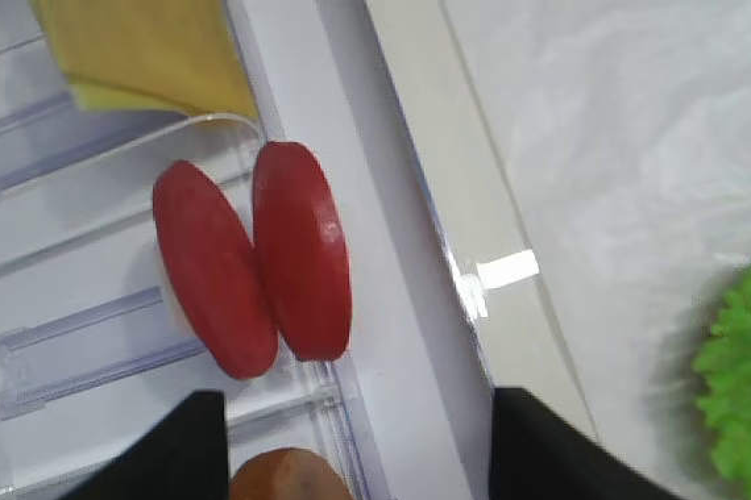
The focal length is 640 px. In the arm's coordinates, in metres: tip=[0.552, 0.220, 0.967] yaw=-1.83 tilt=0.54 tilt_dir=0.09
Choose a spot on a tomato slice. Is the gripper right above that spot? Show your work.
Tomato slice: pixel (202, 237)
Spot straight below the gripper: (428, 398)
Error right in the image ≈ -0.074 m
Error up in the image ≈ 0.059 m
Image right, in the arm's axes = (cos(yaw), sin(yaw)) = (cos(-1.83), sin(-1.83)) = (-0.256, -0.967)
Image up, in the arm's axes = (-sin(yaw), cos(yaw)) = (0.967, -0.256)
Move = error right · image right + error up · image up = -0.074 · (-0.256, -0.967) + 0.059 · (0.967, -0.256) = (0.076, 0.056) m
Target = tip + move = (0.552, 0.220) + (0.076, 0.056) = (0.628, 0.276) m
Length of the move = √(0.076² + 0.056²) = 0.094 m
Lined up (within 0.02 m)? 0.094 ≥ 0.02, so no
